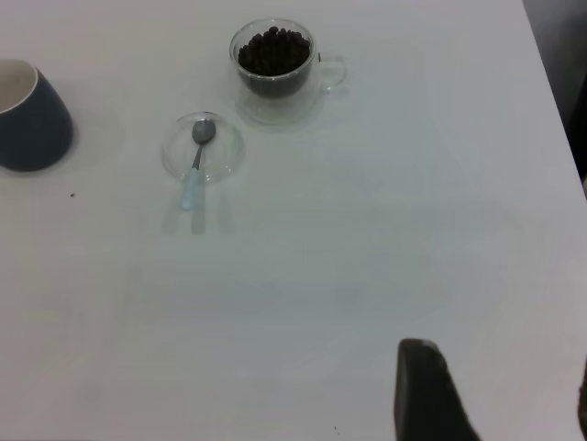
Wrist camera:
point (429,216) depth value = 53.6 centimeters
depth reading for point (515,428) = 43.8 centimeters
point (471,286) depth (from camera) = 49.8 centimeters
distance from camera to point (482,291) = 49.5 centimeters
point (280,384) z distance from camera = 46.2 centimeters
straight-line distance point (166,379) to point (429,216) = 28.3 centimeters
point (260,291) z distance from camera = 50.5 centimeters
